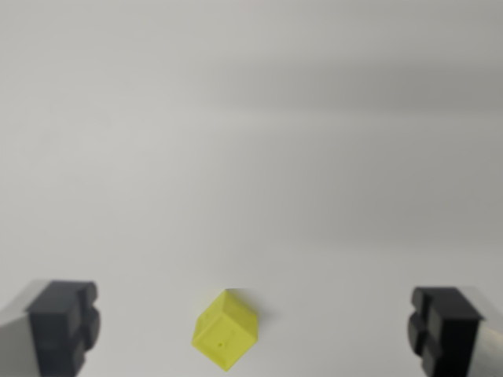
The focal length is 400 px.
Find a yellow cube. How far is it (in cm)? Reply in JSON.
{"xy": [225, 329], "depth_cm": 45.1}
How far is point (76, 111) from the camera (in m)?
0.445
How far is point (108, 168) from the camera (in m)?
0.460
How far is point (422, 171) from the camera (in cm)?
46.9
